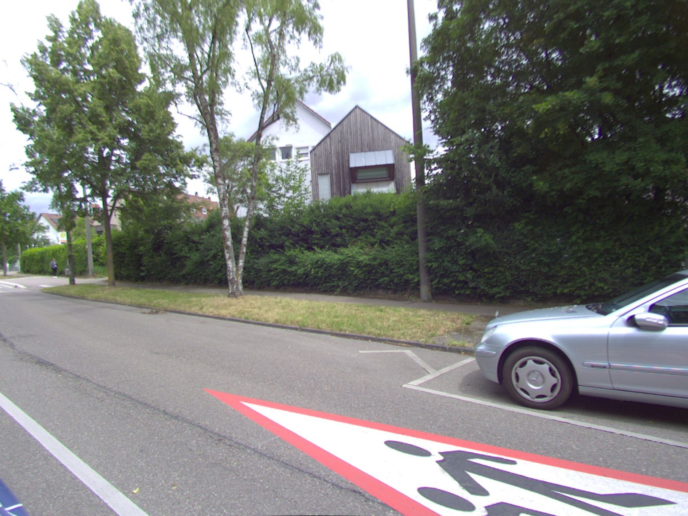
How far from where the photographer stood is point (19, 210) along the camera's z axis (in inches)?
1686

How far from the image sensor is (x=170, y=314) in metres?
12.5

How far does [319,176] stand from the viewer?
24891mm

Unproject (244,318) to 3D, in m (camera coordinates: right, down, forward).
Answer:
(-2.54, 1.51, 10.80)

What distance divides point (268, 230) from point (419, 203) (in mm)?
8334

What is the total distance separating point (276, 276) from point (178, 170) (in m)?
6.93

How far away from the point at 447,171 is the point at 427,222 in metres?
1.69

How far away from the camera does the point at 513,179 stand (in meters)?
10.2

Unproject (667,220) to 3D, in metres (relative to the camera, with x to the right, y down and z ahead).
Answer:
(6.66, -0.75, 9.27)

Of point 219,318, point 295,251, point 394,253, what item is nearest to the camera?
point 219,318

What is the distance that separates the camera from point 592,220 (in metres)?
9.98

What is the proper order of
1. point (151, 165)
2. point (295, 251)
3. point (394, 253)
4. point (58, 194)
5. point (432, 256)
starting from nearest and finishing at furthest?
point (432, 256) → point (394, 253) → point (295, 251) → point (151, 165) → point (58, 194)

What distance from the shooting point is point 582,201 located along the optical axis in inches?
387

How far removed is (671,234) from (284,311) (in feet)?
28.1

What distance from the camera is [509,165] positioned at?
1033cm

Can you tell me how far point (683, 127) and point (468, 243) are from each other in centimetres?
470

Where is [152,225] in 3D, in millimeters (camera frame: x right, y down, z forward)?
(-10547, -1713, 22964)

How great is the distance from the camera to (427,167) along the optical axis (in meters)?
12.0

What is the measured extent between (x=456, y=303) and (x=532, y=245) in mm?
2479

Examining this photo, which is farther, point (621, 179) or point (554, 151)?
point (554, 151)

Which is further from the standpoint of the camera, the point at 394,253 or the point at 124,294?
the point at 124,294

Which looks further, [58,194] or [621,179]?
[58,194]

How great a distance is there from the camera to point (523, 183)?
10268mm
